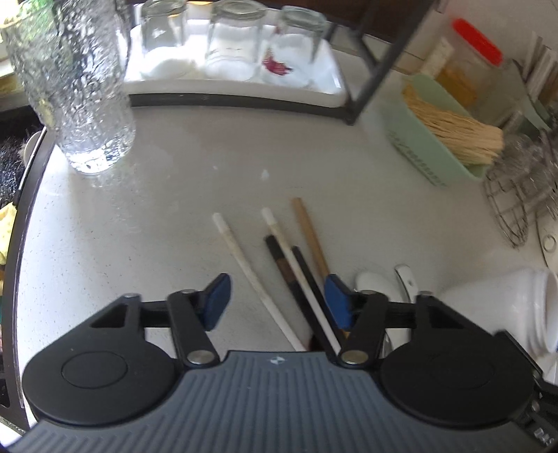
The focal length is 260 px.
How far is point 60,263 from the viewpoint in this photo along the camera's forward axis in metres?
0.151

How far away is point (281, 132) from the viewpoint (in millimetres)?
246

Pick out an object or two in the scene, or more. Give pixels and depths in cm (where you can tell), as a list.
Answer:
- textured glass mug [77, 87]
- white tray [328, 70]: 27.7 cm

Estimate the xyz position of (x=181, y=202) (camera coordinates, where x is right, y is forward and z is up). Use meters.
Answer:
(-0.076, 0.196, 0.013)

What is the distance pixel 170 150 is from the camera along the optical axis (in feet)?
0.692

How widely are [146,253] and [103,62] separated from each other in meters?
0.140

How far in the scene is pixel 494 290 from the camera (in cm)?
24.7

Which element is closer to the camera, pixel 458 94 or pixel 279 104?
pixel 279 104

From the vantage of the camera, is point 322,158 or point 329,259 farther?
point 322,158

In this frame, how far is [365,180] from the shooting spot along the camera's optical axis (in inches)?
9.82

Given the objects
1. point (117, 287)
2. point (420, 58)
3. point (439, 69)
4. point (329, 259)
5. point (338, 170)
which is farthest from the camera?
point (420, 58)

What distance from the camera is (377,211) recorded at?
0.784ft

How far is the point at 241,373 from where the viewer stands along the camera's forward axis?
0.054 metres

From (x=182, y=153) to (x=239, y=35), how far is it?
0.444 feet

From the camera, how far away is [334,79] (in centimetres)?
26.9

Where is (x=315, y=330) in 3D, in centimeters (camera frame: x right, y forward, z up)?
(2.7, 17.8, -8.2)

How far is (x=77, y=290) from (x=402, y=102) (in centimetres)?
33.1

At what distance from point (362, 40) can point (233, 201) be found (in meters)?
0.227
